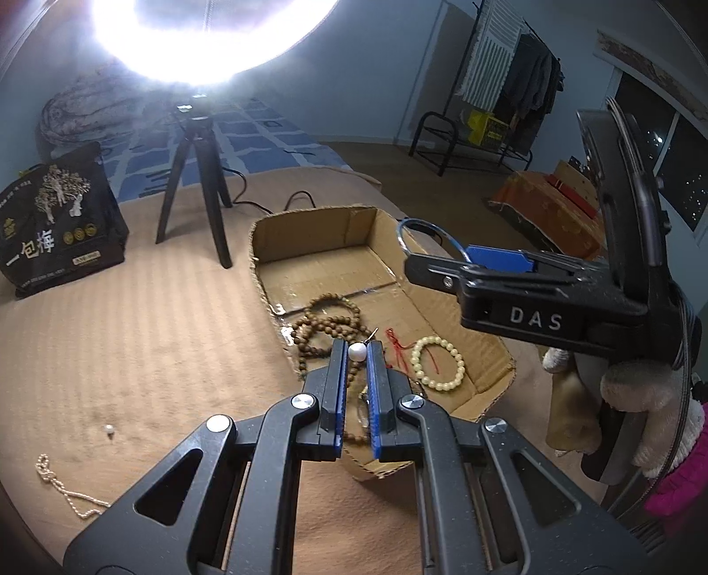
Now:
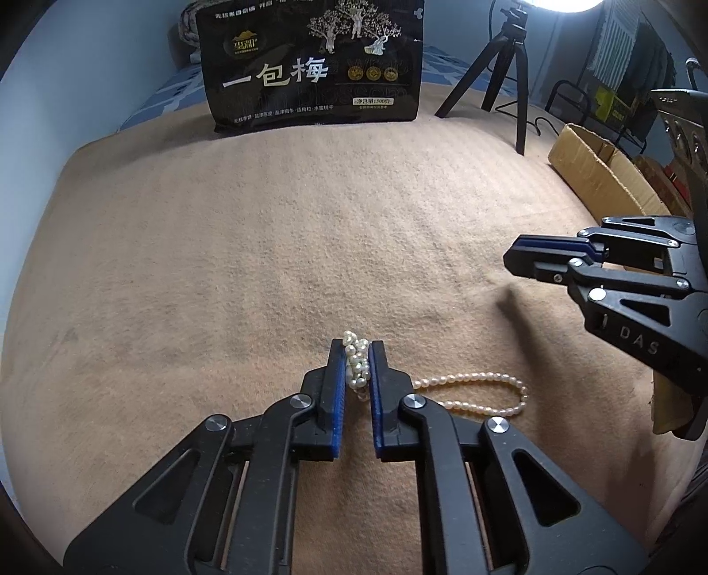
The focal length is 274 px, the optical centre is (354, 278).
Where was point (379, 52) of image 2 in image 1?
[78, 212]
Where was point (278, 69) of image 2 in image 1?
[31, 244]
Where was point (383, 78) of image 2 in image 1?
[87, 235]
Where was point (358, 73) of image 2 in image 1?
[70, 237]
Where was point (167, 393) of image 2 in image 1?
out of view
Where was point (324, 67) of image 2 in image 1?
[51, 238]
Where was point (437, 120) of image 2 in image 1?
[146, 252]
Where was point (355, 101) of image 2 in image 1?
[74, 261]
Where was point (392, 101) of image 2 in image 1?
[98, 253]
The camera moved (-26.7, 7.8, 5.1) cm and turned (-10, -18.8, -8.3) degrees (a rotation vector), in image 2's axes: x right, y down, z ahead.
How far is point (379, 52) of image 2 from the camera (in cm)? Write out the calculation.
Match in image 1: (78, 212)
Lens distortion: too large to triangulate
Depth by eye ~ 21.6 cm
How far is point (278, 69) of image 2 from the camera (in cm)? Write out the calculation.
Match in image 1: (31, 244)
Lens distortion: too large to triangulate
Depth by eye ~ 21.2 cm
